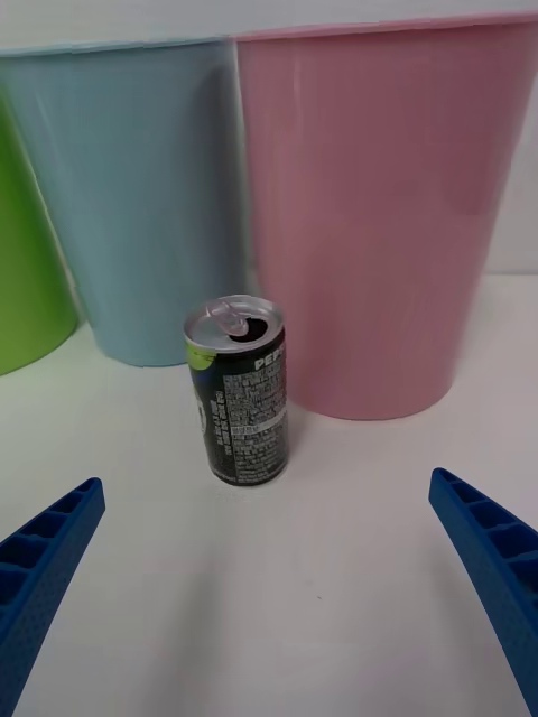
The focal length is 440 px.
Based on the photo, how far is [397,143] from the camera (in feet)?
0.653

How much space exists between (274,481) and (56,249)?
0.286 metres

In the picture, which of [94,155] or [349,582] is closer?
[349,582]

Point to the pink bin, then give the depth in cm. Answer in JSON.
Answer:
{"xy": [380, 213], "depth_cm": 22.1}

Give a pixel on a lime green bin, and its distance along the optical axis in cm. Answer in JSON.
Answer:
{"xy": [28, 270], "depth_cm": 36.2}

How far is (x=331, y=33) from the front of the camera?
0.177 meters

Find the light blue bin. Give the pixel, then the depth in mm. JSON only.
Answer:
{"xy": [141, 189], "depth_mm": 288}

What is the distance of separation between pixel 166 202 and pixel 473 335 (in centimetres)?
27.5

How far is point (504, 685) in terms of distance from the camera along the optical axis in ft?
0.586

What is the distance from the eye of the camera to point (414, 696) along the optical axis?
0.177 metres

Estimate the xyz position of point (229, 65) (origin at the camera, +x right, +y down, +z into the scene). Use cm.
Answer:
(-2.3, -19.1, 28.1)

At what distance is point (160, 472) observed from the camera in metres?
0.281

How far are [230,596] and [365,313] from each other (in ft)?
0.551

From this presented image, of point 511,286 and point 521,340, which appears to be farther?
point 511,286

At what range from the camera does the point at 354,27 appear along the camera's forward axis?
0.174 meters

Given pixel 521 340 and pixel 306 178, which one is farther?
pixel 521 340

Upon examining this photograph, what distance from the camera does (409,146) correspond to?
0.655 feet

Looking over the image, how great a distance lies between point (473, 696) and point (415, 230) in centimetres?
20.9

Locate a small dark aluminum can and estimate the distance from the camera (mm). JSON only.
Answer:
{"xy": [240, 392], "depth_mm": 220}

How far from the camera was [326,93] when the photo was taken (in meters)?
0.192

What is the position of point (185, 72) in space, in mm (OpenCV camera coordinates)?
(-47, -174, 261)
